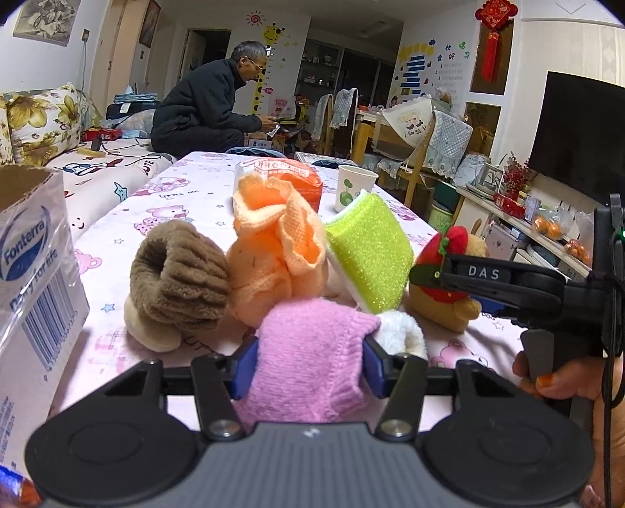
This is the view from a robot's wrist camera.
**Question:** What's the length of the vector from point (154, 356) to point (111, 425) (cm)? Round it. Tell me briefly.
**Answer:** Just about 11 cm.

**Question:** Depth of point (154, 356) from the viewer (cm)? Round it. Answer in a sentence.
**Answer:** It's roughly 15 cm from the lens.

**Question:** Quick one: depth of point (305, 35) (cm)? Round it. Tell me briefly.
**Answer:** About 281 cm.

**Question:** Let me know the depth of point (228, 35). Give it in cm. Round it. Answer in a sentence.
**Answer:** The camera is 272 cm from point (228, 35).

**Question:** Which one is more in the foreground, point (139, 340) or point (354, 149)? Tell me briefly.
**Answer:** Closer: point (139, 340)

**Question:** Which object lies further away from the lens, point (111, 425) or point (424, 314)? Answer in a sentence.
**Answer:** Point (424, 314) is further away.

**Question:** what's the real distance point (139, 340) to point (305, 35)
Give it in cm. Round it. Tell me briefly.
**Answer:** Somewhere around 408 cm.

